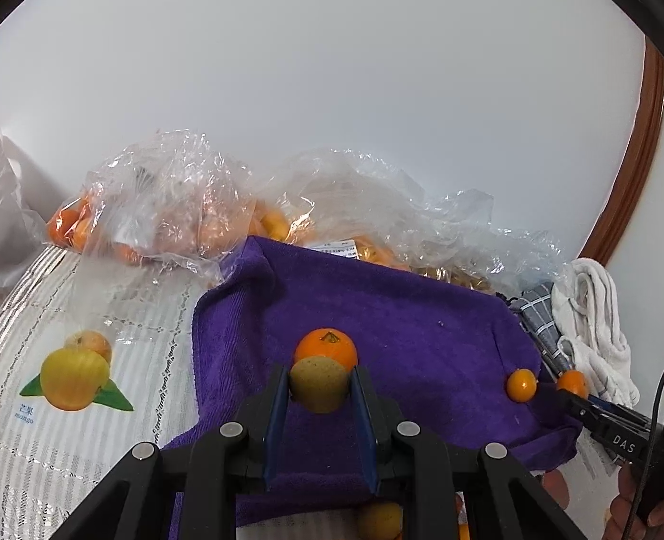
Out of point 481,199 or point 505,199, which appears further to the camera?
point 505,199

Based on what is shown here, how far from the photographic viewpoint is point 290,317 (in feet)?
0.787

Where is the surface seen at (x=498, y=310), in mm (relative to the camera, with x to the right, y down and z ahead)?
(218, 48, 336)

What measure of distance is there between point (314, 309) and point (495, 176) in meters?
0.357

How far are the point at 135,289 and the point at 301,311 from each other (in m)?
0.147

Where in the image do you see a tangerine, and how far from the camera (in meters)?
(326,346), 0.179 meters

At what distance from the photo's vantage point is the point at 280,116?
1.022ft

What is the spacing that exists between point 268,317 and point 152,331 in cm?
9.3

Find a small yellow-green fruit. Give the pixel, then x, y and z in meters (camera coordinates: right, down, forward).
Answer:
[317,384], at (-0.005, 0.043, 0.105)

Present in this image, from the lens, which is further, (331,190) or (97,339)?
(331,190)

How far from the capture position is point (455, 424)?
0.195 m

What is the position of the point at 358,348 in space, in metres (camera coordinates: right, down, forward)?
(0.022, 0.064, 0.234)

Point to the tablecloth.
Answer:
(13, 445)

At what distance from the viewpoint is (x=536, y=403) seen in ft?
0.759

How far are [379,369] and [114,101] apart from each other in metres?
0.430

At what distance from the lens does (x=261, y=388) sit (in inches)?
6.24

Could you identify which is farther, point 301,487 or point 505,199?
point 505,199

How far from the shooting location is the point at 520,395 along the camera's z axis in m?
0.227

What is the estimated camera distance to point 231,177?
26.9 centimetres

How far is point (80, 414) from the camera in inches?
4.29

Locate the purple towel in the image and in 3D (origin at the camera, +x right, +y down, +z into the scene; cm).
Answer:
(418, 330), at (8.8, 6.0, 28.4)
